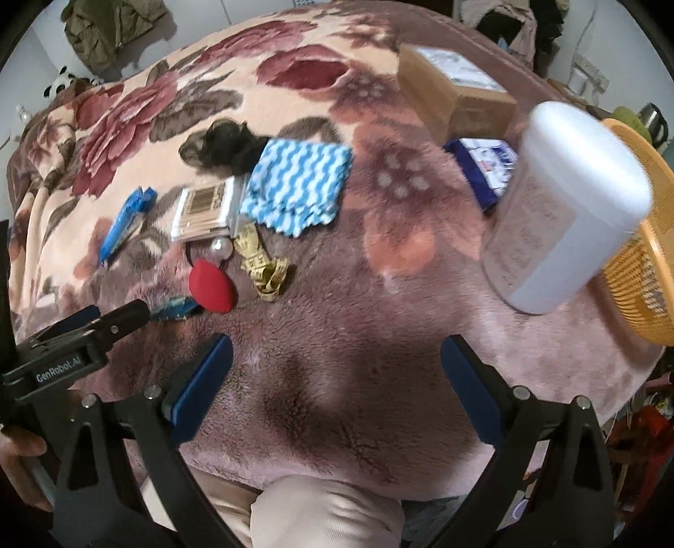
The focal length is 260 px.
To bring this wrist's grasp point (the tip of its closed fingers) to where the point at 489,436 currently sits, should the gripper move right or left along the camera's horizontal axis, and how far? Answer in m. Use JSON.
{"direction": "right", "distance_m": 0.050}

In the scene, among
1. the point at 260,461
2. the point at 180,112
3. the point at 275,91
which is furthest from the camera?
the point at 180,112

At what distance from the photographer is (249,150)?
0.785 ft

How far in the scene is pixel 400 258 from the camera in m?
0.211

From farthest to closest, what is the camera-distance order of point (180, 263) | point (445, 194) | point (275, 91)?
point (275, 91) > point (180, 263) > point (445, 194)

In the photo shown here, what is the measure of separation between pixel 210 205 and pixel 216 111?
234mm

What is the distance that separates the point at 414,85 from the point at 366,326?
1.021 feet

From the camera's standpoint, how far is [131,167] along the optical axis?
0.381 meters

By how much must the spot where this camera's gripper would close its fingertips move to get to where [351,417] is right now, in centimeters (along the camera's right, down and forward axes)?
(1.3, 7.2, 3.8)

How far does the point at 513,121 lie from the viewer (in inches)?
10.26

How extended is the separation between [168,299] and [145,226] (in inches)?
4.24

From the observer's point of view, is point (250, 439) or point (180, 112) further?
point (180, 112)

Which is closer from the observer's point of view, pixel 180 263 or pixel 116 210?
pixel 180 263

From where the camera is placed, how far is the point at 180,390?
0.224 feet

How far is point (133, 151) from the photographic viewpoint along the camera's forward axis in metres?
0.409

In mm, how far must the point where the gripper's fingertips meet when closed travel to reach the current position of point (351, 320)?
69

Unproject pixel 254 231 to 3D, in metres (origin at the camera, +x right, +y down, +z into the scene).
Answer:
(-0.072, -0.035, 0.230)

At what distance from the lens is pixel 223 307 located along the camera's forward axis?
22.6 cm

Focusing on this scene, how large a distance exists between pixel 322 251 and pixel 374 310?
0.234 ft

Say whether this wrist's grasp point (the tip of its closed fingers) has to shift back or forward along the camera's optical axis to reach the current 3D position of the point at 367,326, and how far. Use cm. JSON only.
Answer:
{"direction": "forward", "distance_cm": 6.3}

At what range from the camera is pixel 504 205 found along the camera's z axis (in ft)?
0.490

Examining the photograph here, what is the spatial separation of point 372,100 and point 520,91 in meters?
0.276

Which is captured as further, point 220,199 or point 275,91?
point 275,91

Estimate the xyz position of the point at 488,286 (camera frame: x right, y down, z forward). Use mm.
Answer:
(130, 15, 188)

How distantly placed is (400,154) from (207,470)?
36.2 cm

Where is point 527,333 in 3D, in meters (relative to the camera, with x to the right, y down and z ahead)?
(0.160, 0.053, 0.165)

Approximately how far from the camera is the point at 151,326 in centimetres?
24.2
